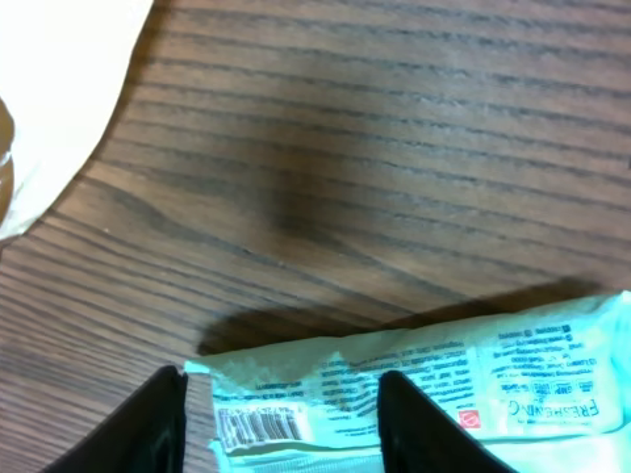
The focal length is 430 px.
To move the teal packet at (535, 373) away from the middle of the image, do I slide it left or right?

right

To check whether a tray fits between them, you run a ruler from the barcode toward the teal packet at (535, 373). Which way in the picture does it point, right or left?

right

